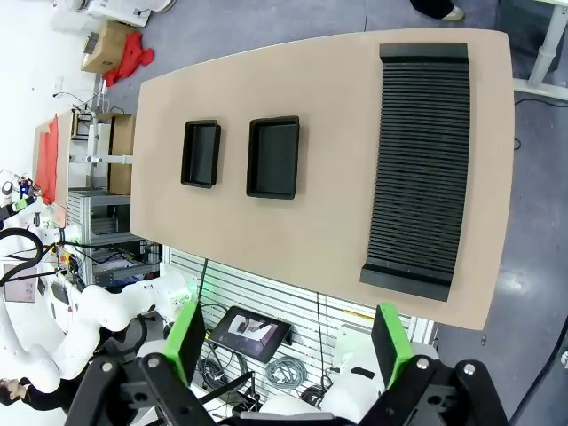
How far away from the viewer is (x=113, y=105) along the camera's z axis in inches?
113.30

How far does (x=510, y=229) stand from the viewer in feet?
3.86

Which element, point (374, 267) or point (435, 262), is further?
point (374, 267)

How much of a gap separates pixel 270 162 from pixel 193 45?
193.9 centimetres

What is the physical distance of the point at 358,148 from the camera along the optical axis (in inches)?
25.36

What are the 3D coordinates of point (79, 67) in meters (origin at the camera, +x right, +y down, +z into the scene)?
(-2.280, -1.725, 2.720)

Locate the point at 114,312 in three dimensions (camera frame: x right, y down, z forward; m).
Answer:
(-0.529, 0.285, 0.869)

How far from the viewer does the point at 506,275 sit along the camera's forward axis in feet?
3.93

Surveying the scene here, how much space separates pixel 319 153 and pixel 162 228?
0.63 m

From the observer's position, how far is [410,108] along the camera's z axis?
1.814 feet

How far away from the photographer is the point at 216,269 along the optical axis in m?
1.10

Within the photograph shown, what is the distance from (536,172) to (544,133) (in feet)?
0.61

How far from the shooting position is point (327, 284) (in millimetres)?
711

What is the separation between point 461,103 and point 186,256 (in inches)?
40.97

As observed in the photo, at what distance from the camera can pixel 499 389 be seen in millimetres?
1208

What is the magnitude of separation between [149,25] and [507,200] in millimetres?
3199

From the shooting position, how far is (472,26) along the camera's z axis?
1.15 metres

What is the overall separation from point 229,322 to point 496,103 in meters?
0.96

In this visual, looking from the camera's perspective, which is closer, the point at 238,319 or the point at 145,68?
the point at 238,319

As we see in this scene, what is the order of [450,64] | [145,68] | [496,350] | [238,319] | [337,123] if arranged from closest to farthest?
[450,64] < [337,123] < [238,319] < [496,350] < [145,68]

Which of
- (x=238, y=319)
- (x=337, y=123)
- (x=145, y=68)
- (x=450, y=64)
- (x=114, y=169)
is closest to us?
(x=450, y=64)

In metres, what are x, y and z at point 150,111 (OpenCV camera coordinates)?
(-0.486, -0.402, 1.040)

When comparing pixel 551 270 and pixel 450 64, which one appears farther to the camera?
pixel 551 270
